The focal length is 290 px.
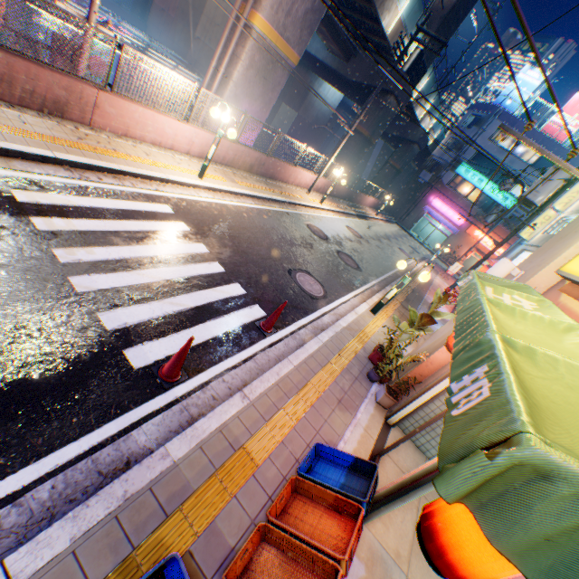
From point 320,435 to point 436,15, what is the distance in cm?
2669

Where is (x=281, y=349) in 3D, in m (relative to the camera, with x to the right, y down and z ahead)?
(-0.16, 1.26, 6.05)

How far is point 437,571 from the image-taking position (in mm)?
1872

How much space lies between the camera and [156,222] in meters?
6.86

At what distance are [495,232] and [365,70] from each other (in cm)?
2455

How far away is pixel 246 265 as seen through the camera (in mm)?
7785

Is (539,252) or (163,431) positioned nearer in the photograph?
(163,431)

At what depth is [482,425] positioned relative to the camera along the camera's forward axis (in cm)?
111

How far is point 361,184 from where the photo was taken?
63.2m

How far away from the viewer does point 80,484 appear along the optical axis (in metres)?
2.82

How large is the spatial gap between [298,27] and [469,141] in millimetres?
30602

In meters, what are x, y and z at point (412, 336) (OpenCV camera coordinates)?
(2.66, 1.00, 6.23)

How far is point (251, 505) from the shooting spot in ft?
11.1

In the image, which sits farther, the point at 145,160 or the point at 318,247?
the point at 318,247

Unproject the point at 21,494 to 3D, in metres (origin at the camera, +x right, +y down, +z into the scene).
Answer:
(-2.38, 1.82, 2.57)

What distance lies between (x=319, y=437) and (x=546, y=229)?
26128mm

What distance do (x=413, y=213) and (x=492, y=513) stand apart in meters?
41.7

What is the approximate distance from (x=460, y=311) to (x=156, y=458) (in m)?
3.63

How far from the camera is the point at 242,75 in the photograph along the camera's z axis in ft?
38.7

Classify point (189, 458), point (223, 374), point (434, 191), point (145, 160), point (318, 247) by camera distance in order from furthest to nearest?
point (434, 191)
point (318, 247)
point (145, 160)
point (223, 374)
point (189, 458)

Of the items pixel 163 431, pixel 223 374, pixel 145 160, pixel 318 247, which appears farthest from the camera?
pixel 318 247

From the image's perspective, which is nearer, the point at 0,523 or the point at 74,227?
the point at 0,523

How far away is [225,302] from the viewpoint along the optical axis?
20.1 ft
